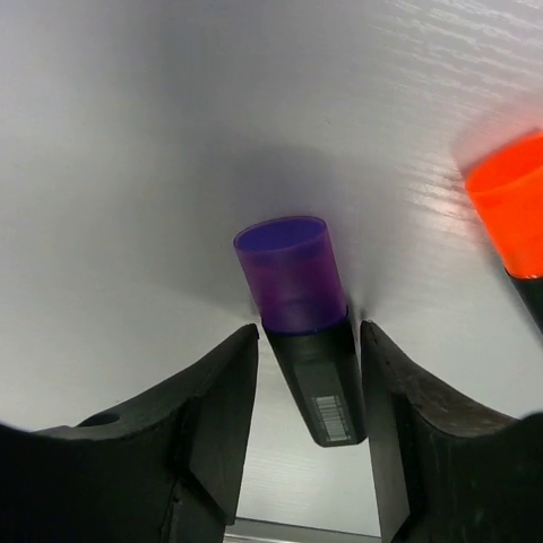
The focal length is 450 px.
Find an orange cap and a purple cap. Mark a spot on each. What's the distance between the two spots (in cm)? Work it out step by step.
Orange cap: at (529, 191), depth ≈ 10.7 cm
Purple cap: at (285, 255), depth ≈ 11.6 cm
Offset in the image plane ≈ 6.1 cm
Depth offset = 11.6 - 10.7 = 0.9 cm
Distance = √(offset in the image plane² + depth offset²) = √(6.1² + 0.9²) = 6.2 cm
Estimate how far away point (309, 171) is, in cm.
11.9
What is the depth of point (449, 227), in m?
0.13
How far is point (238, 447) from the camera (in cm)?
10.7
